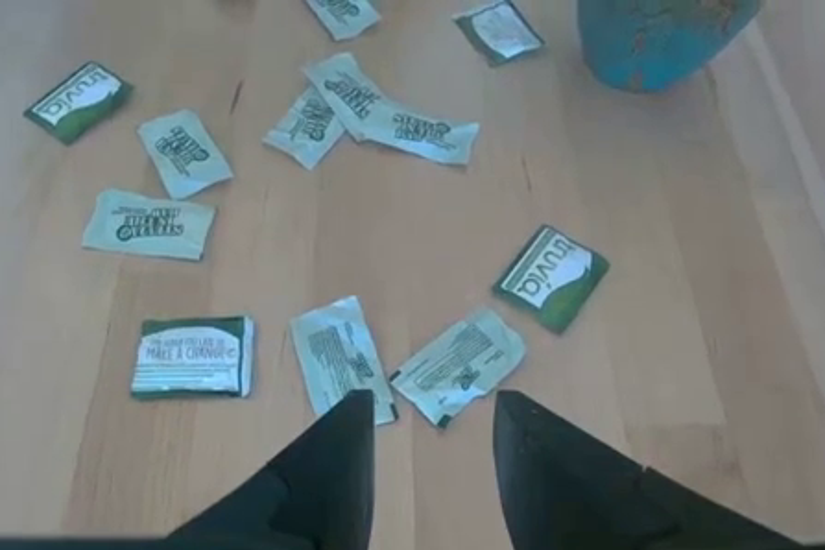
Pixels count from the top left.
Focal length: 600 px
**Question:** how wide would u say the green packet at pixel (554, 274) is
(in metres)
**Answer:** 0.040 metres

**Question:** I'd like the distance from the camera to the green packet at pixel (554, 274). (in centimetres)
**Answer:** 29.7 centimetres

